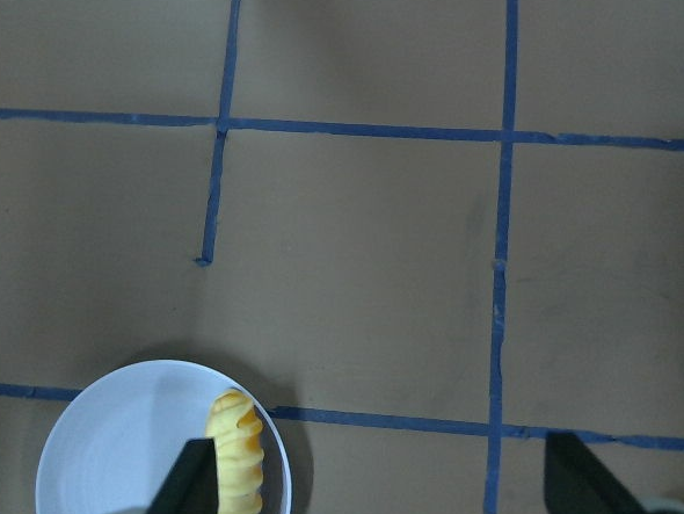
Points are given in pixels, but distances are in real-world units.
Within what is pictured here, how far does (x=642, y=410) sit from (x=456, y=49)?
0.331 m

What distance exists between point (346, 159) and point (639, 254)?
25.1 cm

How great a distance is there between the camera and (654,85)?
17.77 inches

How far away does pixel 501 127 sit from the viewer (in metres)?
0.454

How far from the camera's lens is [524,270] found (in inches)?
17.35

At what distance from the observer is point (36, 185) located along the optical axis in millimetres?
470

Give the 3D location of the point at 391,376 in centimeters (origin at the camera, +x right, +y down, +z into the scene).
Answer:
(4.0, 9.7, 43.7)

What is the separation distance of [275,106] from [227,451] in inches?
11.11

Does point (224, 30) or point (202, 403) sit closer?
point (202, 403)

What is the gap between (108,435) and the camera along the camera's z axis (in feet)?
1.444

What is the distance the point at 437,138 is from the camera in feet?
1.497

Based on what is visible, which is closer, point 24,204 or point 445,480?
point 445,480

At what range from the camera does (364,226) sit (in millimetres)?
451

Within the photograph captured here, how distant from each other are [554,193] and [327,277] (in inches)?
7.88

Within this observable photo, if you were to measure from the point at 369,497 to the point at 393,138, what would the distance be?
0.293 m

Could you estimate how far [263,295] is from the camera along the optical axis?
450 millimetres

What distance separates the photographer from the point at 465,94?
0.459 meters

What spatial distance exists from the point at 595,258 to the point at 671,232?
0.214ft

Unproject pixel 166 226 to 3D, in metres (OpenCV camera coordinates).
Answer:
(-0.150, -0.026, 0.460)

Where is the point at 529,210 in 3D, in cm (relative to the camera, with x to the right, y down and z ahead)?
(15.4, -3.8, 44.6)
